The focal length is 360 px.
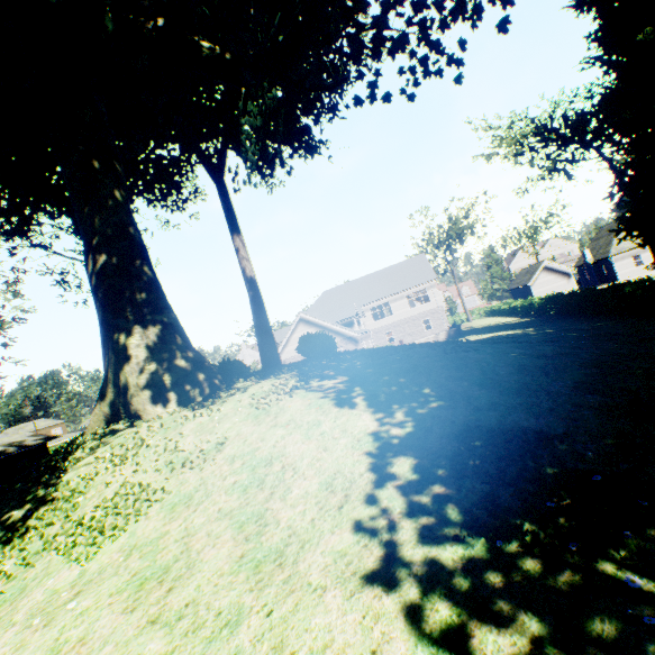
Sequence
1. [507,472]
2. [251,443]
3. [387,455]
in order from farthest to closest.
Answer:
[251,443], [387,455], [507,472]

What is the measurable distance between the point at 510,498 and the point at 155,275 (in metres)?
11.3

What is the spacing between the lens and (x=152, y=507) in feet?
19.8

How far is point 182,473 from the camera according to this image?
6.76 m

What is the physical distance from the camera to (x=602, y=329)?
20.0 meters

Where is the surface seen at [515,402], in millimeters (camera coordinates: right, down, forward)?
(3497, 1416, 6612)

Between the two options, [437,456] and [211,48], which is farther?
[211,48]

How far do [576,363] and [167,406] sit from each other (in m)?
10.9

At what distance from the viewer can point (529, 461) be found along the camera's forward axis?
4671 millimetres

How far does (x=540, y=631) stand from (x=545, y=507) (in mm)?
1372

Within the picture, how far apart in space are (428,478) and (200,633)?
3.06 metres

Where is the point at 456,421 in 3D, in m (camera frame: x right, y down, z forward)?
(2.30, 1.69, 6.34)

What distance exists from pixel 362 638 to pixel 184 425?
283 inches

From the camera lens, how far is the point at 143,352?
10.7 metres

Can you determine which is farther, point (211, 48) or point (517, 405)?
point (211, 48)

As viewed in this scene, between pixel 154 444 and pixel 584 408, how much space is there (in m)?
8.79

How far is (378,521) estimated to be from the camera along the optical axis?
4.18 metres

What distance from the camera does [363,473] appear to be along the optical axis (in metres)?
5.43

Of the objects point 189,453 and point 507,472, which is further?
point 189,453

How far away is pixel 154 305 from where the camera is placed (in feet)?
37.1

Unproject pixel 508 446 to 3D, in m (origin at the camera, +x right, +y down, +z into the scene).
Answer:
(2.55, 1.69, 4.99)

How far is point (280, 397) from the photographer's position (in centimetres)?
918

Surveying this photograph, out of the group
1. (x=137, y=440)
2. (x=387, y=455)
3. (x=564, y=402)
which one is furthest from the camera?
(x=137, y=440)
